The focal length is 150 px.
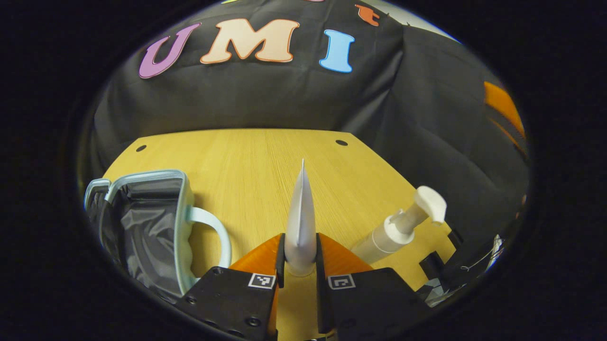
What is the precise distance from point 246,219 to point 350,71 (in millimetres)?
748

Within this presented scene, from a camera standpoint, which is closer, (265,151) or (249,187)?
(249,187)

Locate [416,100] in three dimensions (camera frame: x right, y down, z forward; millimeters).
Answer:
(594, -433, 532)

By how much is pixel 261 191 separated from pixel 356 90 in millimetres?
671

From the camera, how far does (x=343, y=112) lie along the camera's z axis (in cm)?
67.1

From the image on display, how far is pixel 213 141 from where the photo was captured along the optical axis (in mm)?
456

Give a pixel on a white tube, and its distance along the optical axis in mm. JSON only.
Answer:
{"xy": [300, 222], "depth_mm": 97}

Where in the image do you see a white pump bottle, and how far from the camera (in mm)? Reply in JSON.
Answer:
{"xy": [403, 225], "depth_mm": 124}

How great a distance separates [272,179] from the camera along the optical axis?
35.4 centimetres

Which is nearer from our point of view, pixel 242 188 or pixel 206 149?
pixel 242 188

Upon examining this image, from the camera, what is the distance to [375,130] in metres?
0.766

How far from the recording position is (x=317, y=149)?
513 mm

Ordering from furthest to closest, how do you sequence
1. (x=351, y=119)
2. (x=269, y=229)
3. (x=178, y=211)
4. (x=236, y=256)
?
(x=351, y=119), (x=269, y=229), (x=236, y=256), (x=178, y=211)

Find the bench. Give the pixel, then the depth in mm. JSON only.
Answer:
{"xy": [246, 161], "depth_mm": 395}

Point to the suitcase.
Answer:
(142, 222)

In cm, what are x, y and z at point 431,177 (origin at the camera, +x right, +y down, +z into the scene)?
(66.3, 2.4, 57.4)

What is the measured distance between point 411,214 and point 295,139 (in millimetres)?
502

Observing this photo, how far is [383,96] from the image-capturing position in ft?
2.113

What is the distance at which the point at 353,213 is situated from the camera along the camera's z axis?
11.73 inches

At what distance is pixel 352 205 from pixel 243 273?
0.293 meters

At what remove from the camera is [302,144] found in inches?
21.06
